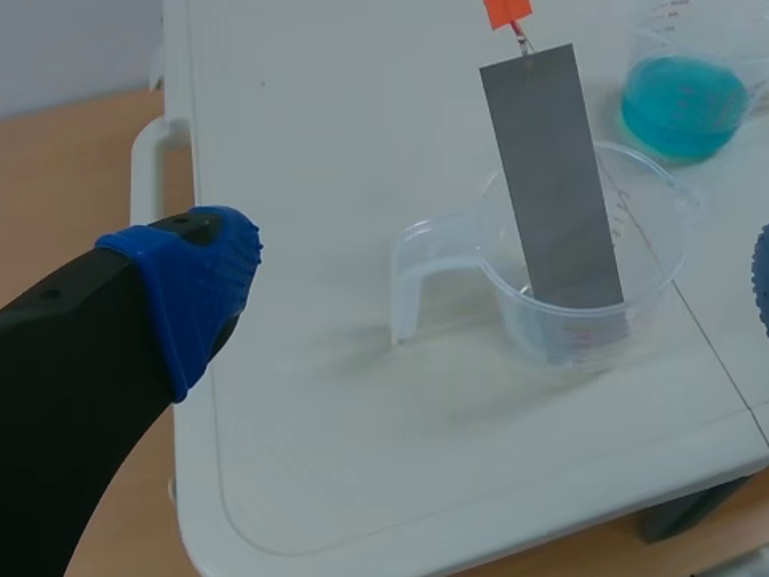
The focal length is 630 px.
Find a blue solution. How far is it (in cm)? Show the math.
Location: (685, 103)
Edges: (623, 91), (739, 124)
Size in the image = √((739 − 623)² + (124 − 91)²) = 121 px
True size ≈ 7.2 cm
Depth = focal length × true size ÷ size in the image = 630 × 7.2 ÷ 121 = 37.5 cm
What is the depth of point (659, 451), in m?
0.293
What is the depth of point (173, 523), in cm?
48.8
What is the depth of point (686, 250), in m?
0.359
